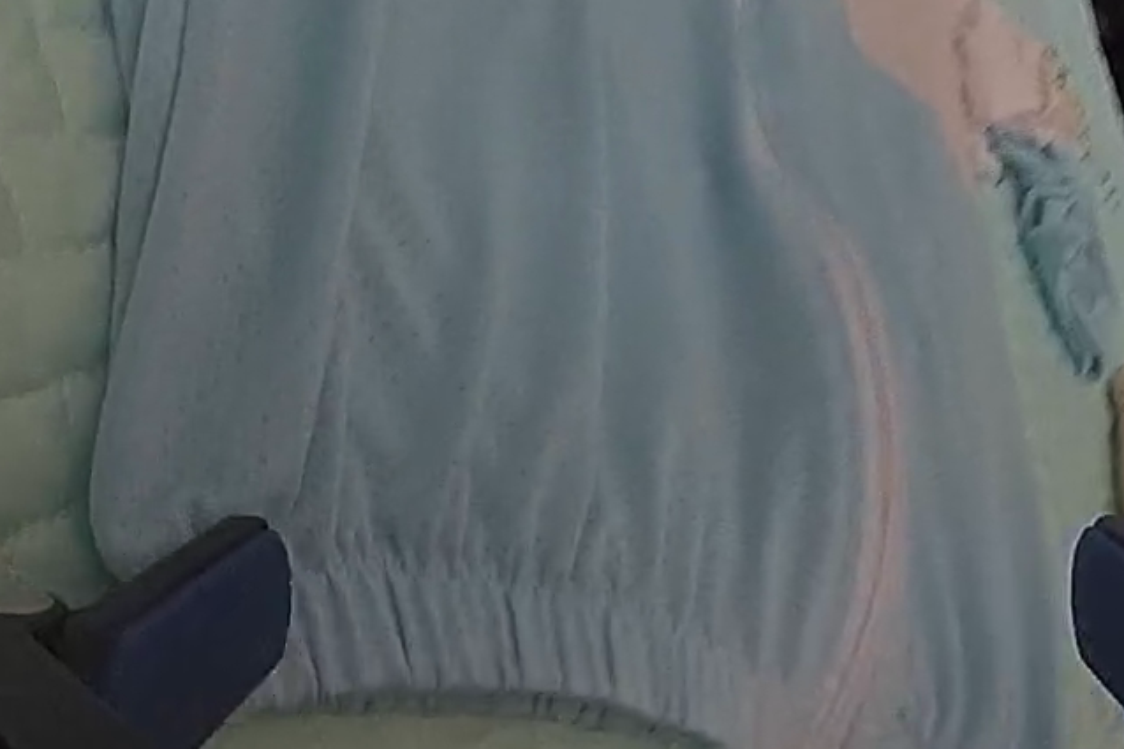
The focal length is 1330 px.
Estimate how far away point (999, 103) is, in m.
0.663
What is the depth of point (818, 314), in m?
0.350
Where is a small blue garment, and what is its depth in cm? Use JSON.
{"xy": [1043, 184], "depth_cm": 69.0}
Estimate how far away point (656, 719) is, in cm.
23.5
